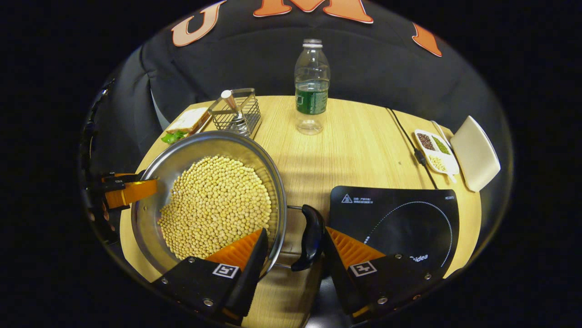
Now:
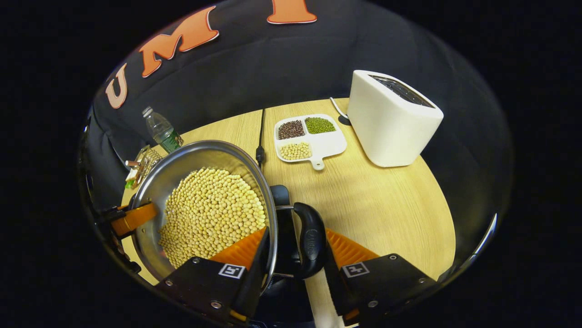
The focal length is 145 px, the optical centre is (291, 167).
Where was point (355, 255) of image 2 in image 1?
on the gripper
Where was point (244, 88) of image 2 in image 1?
hidden
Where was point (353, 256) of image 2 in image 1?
on the gripper
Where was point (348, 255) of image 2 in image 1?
on the gripper
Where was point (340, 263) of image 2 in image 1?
on the gripper
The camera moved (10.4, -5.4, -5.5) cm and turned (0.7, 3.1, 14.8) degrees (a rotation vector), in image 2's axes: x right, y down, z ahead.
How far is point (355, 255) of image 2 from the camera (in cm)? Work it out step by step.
In image 1: it moves with the camera, so can't triangulate
Depth ≈ 8.1 cm
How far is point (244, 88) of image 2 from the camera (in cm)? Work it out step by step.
In image 1: hidden, so can't triangulate
Depth ≈ 44.0 cm
